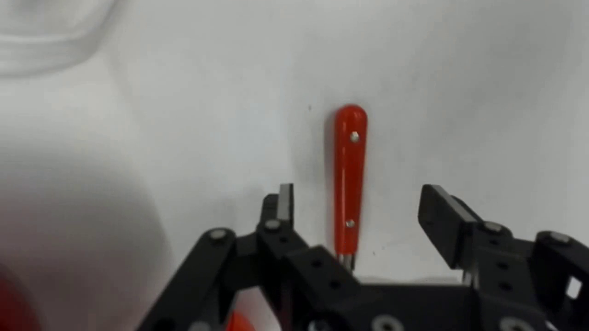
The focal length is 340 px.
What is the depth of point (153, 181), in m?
0.18
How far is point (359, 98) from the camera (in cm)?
18.4
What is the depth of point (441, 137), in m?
0.20
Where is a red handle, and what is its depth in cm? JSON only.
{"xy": [350, 115], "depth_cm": 17.6}
